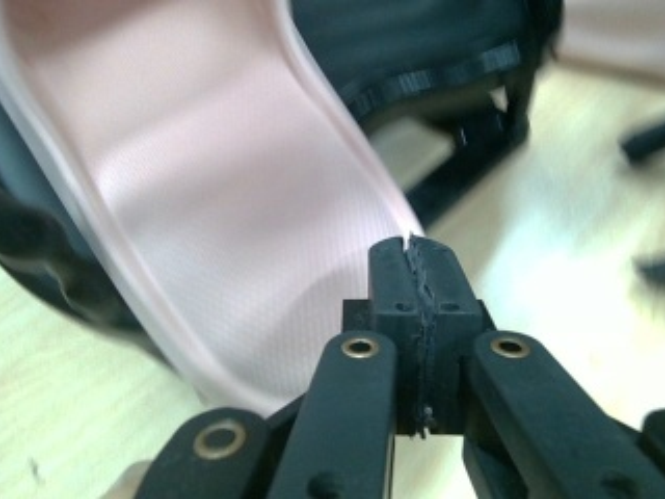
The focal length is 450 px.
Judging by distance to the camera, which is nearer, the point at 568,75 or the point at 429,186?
the point at 429,186

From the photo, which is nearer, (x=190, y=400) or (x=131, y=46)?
(x=131, y=46)

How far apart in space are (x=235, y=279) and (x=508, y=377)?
0.106 metres

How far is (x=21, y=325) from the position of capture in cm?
29.2

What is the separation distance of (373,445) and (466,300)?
3.8cm

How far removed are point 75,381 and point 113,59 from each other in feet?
0.612

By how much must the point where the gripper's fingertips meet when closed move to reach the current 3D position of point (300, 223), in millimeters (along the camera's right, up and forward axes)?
(-28, 17, 53)

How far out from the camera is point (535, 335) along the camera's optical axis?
0.764 feet

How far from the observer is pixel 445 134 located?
1.021 ft

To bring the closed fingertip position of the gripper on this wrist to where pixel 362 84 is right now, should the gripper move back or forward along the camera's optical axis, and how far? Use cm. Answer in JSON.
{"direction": "forward", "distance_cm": 8.0}

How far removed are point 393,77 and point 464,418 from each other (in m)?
0.156

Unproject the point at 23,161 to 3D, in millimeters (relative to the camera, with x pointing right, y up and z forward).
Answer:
(-112, 32, 170)

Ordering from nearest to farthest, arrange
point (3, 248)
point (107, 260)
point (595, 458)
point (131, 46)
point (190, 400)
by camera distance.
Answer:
1. point (595, 458)
2. point (3, 248)
3. point (107, 260)
4. point (131, 46)
5. point (190, 400)

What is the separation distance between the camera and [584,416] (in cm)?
5.5

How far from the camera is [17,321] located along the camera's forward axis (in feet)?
0.967

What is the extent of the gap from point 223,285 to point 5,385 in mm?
208

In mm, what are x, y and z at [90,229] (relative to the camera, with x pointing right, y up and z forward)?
(-72, 6, 138)

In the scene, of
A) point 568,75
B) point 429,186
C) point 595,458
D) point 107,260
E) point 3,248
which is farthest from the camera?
point 568,75

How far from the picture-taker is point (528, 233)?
0.872ft

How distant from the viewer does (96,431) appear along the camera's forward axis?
0.814 ft

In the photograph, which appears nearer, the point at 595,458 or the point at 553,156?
the point at 595,458

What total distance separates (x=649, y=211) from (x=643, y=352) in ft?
0.302

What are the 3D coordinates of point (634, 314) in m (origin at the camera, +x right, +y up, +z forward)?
(0.161, -0.035, 0.229)

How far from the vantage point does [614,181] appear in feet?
0.902

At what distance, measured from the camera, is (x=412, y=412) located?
81 mm

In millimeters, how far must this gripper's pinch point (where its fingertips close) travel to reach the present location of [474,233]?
175

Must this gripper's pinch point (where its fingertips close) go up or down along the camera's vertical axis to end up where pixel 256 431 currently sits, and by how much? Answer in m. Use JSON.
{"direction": "down", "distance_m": 0.016}
